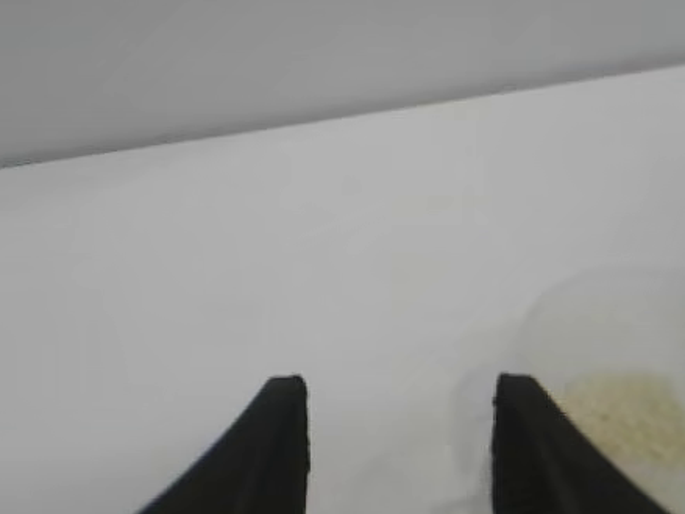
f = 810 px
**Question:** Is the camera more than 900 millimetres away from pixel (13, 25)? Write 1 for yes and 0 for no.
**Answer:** 0

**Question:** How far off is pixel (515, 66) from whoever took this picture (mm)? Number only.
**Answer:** 461

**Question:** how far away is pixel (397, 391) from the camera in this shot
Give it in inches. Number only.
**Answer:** 11.9

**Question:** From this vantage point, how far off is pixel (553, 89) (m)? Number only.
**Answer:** 0.457

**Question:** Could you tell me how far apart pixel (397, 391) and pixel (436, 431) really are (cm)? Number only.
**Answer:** 2.4

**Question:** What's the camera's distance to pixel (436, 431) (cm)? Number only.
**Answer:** 28.6

